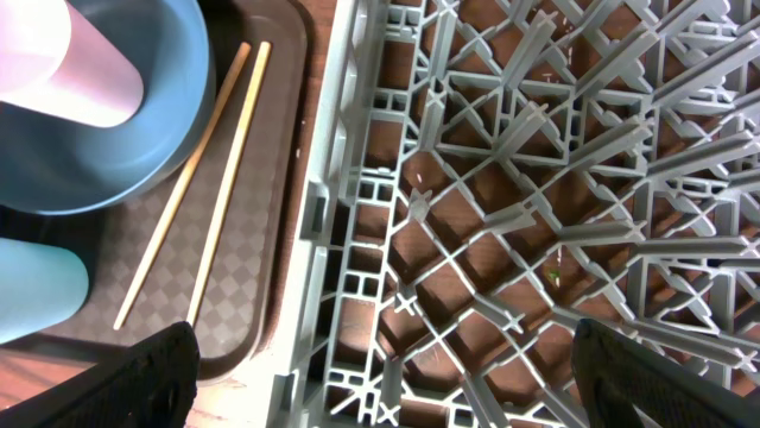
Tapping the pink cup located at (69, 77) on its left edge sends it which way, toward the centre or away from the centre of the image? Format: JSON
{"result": "toward the centre"}
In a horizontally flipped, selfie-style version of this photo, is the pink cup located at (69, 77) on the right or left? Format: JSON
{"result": "right"}
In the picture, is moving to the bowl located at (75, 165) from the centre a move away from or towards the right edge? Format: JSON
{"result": "away from"}
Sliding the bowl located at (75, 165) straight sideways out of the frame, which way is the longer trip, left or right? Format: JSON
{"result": "right"}
